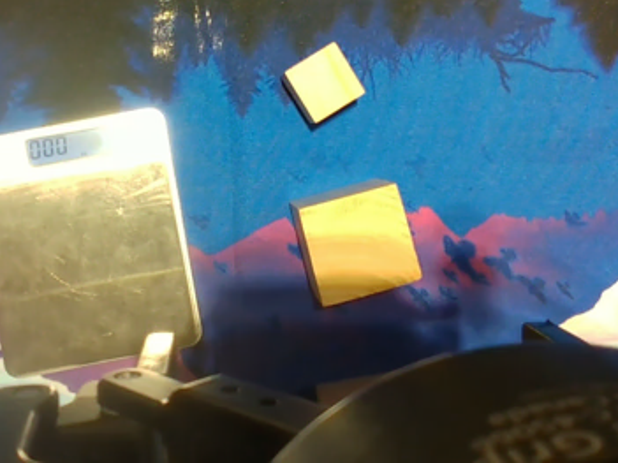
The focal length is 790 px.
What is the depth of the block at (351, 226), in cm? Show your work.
Real size ≈ 5.3 cm
Edges: (341, 188), (371, 295)
Size in pixels = √((371 − 341)² + (295 − 188)²) = 111 px
Distance = focal length × real size ÷ size in pixels = 790 × 5.3 ÷ 111 = 37.7 cm
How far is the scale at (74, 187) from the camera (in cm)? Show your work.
Real size ≈ 12.5 cm
Edges: (62, 123), (106, 359)
Size in pixels = √((106 − 62)² + (359 − 123)²) = 240 px
Distance = focal length × real size ÷ size in pixels = 790 × 12.5 ÷ 240 = 41.1 cm
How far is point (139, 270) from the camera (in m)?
0.413
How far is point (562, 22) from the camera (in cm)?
42.5
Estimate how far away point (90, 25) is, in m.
0.425
